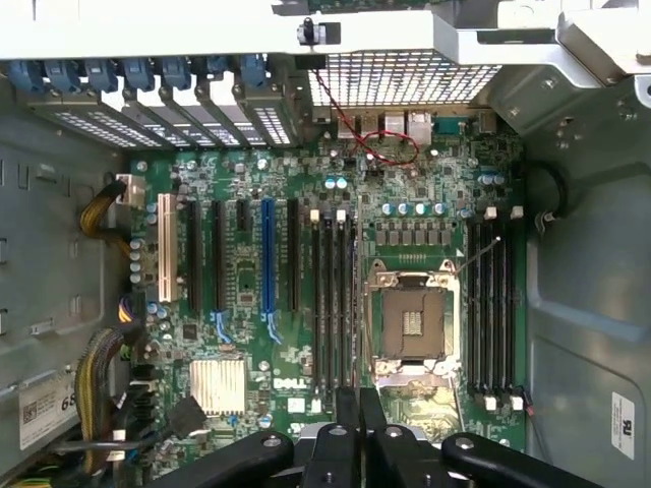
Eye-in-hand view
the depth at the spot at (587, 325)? 245 mm from the camera.
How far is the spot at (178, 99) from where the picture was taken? About 224 mm from the camera.
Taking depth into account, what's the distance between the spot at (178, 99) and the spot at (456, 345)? The distance is about 269 mm.
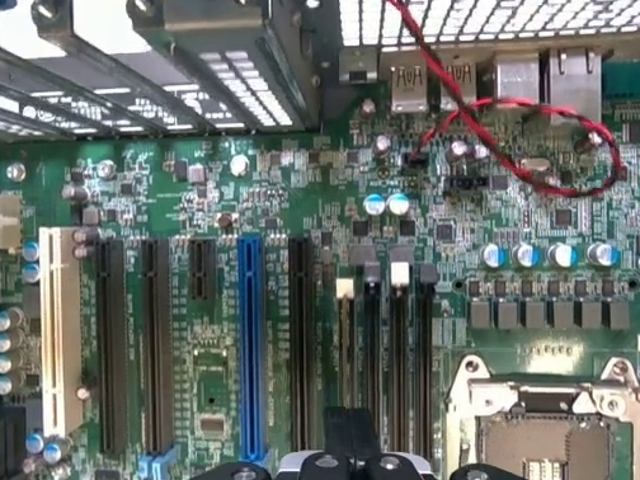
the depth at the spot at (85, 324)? 215 mm from the camera.
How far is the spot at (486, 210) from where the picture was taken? About 201 mm from the camera.
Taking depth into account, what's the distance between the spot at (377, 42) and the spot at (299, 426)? The distance is about 148 mm.
